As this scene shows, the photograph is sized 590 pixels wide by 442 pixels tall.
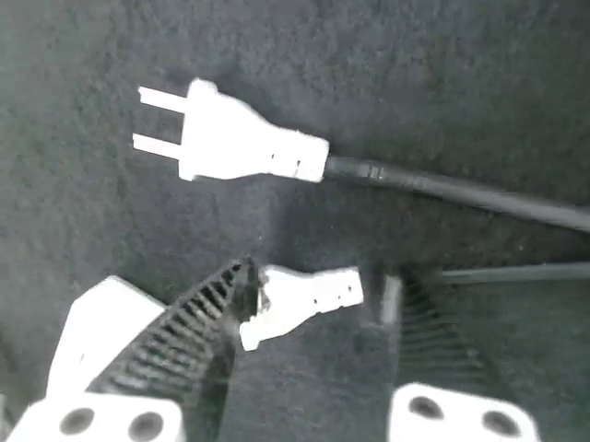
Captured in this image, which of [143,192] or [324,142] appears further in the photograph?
[143,192]

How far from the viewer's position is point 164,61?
0.124 metres

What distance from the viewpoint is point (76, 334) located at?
0.159m

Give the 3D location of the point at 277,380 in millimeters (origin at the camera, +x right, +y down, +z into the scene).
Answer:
(-4, 60, 152)

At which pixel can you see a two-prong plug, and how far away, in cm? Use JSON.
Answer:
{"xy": [230, 145], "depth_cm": 12.3}

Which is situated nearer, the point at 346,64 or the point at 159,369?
the point at 159,369

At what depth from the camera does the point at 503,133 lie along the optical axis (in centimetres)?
11.0

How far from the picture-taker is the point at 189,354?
0.090 metres

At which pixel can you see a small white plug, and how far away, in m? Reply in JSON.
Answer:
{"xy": [305, 297], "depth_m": 0.135}

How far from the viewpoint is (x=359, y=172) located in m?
0.119

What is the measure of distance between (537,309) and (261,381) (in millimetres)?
94

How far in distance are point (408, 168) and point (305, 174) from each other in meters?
0.029

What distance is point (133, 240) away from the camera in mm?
146

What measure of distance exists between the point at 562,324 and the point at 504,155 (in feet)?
0.176

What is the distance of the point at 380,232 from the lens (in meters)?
0.126

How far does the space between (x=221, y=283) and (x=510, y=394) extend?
70mm

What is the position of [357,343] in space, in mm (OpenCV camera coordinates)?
(22, 43, 139)

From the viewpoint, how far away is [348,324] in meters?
0.138
